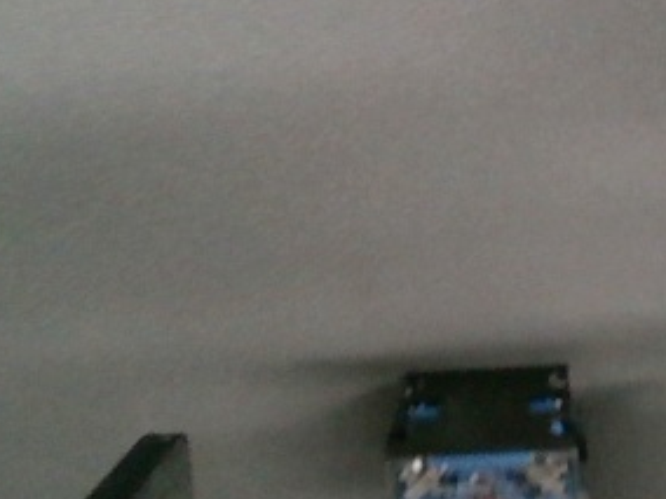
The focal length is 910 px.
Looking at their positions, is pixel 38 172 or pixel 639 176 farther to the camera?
pixel 38 172

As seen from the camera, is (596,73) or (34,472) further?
(34,472)

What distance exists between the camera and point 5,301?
0.632 ft

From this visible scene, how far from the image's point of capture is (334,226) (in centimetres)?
17.4

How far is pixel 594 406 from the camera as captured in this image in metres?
0.179

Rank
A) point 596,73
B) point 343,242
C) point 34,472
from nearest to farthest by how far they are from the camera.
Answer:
point 596,73 → point 343,242 → point 34,472

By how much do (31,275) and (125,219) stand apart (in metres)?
0.023

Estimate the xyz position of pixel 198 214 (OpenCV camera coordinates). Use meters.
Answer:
(-0.025, -0.007, 0.178)

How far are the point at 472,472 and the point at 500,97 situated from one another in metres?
0.065

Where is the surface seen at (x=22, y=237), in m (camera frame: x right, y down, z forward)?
(-0.058, -0.003, 0.187)

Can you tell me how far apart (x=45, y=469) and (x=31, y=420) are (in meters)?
0.012

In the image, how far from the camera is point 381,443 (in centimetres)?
19.1

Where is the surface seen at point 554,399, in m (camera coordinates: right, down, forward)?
(0.041, 0.028, 0.168)

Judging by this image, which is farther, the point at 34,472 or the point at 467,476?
the point at 34,472

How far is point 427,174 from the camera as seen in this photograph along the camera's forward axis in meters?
0.167

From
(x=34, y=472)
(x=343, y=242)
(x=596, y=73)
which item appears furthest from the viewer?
(x=34, y=472)

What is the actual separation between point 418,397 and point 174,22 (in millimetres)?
82

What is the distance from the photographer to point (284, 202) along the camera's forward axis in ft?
0.571

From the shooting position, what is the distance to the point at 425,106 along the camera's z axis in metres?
0.162

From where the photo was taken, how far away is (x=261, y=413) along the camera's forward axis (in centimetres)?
19.3

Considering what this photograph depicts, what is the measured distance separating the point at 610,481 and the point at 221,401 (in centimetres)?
8.1

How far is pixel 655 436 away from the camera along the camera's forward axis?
179 mm
